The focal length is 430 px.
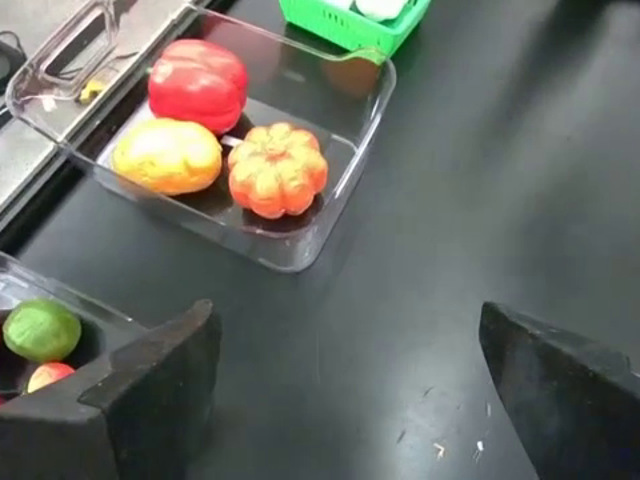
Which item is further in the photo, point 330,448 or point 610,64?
point 610,64

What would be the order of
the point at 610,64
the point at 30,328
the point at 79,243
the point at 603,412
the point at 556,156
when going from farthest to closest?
the point at 610,64, the point at 556,156, the point at 79,243, the point at 30,328, the point at 603,412

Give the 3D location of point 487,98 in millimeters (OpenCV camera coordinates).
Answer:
(169, -144, 440)

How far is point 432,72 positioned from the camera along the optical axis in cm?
45.4

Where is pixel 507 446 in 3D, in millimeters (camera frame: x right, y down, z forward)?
(136, 150, 313)

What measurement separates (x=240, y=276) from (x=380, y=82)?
0.19 metres

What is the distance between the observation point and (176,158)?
13.54 inches

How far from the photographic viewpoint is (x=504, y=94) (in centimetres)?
44.2

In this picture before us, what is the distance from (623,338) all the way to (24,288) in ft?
1.62

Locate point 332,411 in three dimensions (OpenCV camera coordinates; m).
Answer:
(0.009, 0.129, 0.322)

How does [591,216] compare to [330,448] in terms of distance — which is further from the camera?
[591,216]

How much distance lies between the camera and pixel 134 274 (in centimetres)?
36.4

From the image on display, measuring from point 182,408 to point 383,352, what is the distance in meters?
0.28

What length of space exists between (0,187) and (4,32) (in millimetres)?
711

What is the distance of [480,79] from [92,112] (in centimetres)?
38.6

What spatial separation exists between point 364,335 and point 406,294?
4.9cm

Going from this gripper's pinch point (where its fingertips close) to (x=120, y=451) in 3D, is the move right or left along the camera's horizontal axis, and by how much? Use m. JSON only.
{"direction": "left", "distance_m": 0.037}

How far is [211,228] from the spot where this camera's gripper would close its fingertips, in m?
0.24

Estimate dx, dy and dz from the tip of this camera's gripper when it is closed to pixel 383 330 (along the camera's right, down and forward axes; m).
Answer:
(0.042, 0.052, 0.237)

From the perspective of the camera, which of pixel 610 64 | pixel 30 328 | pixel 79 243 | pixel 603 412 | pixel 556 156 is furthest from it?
pixel 610 64

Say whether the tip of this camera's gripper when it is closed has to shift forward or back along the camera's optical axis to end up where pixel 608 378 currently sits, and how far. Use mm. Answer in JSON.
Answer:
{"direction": "back", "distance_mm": 43}

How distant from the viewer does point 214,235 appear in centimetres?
35.3

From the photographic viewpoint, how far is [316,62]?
363 mm

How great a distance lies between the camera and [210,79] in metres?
0.36

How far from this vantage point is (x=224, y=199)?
39.0 cm

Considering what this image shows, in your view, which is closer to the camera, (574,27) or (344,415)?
(344,415)

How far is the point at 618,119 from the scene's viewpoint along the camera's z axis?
0.43 meters
